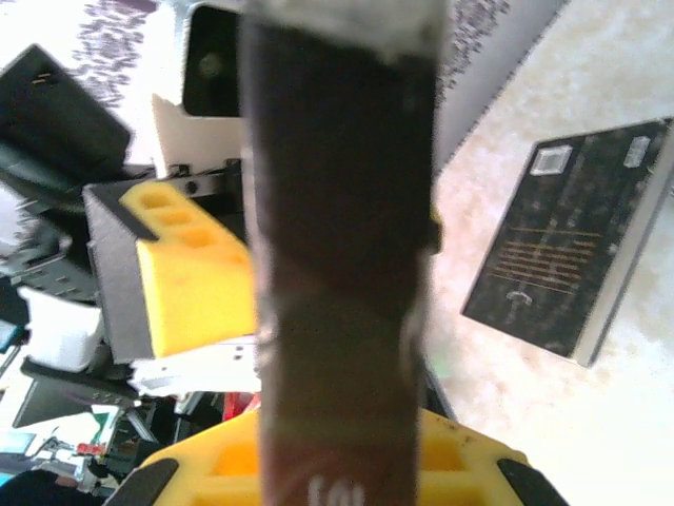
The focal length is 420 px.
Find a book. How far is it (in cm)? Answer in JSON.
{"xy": [591, 194], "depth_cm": 36.4}
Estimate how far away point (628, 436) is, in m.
0.28
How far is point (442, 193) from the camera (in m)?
0.60
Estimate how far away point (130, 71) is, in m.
0.55
